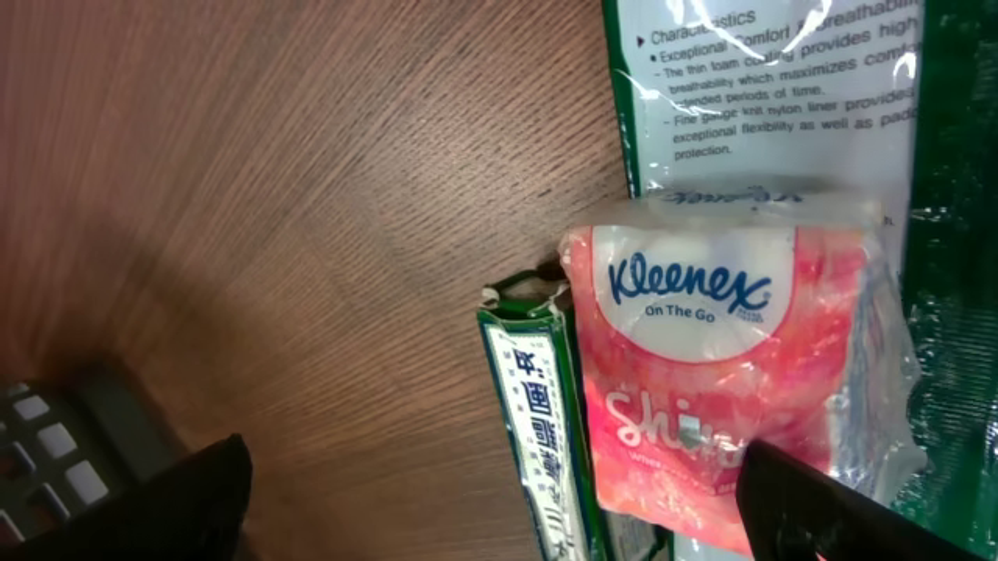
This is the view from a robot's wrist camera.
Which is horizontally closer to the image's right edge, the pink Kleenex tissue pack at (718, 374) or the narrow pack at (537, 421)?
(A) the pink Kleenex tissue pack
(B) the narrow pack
A
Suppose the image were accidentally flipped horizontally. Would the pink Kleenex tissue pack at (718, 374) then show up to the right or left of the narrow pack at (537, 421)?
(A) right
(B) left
B
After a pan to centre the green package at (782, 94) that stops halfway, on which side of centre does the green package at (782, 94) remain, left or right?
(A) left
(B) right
B
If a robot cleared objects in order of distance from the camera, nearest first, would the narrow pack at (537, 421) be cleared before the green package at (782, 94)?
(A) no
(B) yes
A
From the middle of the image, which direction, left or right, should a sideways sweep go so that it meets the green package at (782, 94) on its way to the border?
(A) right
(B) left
A
